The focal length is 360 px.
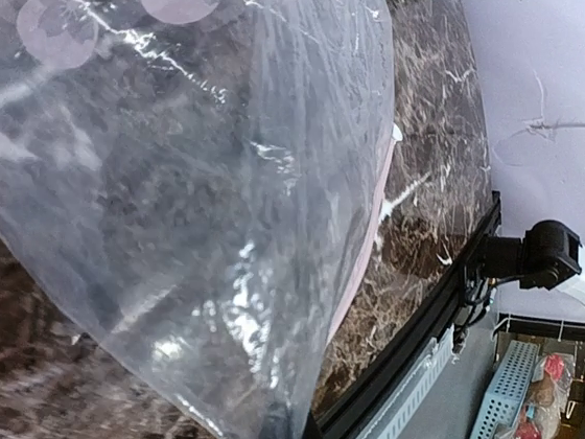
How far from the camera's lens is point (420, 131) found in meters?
0.318

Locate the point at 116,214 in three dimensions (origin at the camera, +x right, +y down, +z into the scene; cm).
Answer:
(-6.4, -0.2, 12.0)

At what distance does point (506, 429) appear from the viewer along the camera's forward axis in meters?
0.538

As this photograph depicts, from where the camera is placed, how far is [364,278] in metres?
0.245

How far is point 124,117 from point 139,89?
0.013m

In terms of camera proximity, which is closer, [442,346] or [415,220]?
[415,220]

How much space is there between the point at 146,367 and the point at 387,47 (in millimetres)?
282

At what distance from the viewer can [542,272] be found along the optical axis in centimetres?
38.4

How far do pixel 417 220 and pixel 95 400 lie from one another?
11.19 inches

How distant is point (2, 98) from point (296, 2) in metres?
0.165

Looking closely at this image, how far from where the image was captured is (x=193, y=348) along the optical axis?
0.144 m

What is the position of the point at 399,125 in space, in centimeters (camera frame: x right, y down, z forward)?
(8.9, -7.8, 28.3)

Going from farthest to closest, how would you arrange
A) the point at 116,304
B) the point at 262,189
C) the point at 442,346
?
the point at 442,346, the point at 262,189, the point at 116,304

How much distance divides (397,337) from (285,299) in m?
0.159

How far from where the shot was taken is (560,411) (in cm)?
53.5

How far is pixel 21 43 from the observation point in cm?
8.8

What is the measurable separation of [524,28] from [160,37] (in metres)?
0.657

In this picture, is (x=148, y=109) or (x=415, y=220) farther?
(x=415, y=220)

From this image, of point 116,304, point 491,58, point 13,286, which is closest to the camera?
point 13,286

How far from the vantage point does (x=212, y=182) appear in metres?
0.152

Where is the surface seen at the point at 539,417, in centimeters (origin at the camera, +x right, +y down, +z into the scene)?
(50.5, 39.7, 52.9)

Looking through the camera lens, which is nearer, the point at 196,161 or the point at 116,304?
the point at 116,304

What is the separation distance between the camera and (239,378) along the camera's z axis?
6.25 inches
